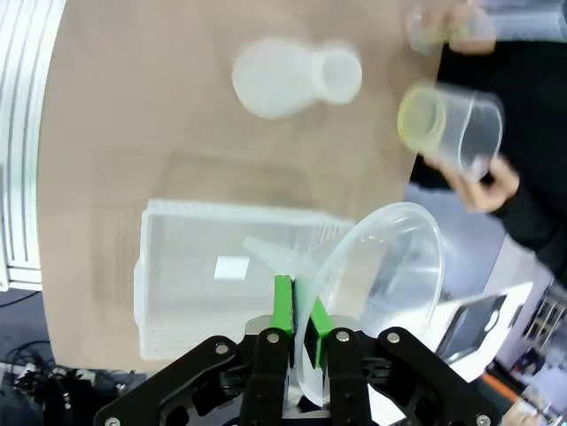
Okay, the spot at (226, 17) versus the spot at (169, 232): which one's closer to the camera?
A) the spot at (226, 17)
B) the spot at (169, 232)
A) the spot at (226, 17)
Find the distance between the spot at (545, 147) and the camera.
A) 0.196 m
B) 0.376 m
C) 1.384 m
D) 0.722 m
B) 0.376 m
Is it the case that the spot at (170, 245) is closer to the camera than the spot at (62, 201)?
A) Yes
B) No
B) No
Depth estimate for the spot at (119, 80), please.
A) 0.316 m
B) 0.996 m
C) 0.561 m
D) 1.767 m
A) 0.316 m
